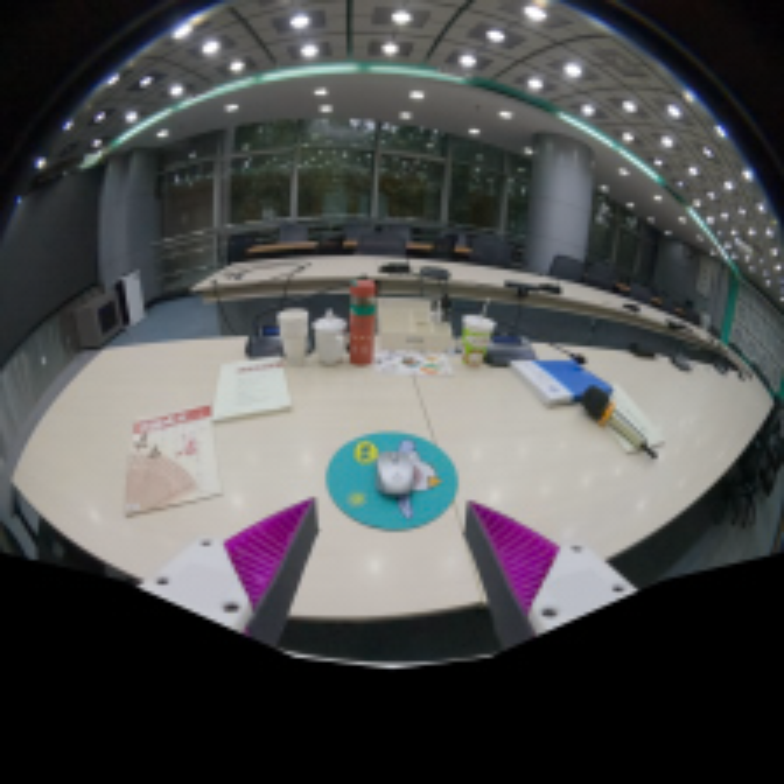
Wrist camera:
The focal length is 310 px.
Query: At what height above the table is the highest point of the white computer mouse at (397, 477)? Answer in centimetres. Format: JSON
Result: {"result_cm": 4.0}
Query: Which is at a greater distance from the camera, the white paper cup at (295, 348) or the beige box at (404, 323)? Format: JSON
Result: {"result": "beige box"}
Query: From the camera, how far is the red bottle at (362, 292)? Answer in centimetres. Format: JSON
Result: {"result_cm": 72.9}
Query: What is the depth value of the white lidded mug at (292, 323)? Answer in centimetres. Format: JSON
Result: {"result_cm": 73.3}
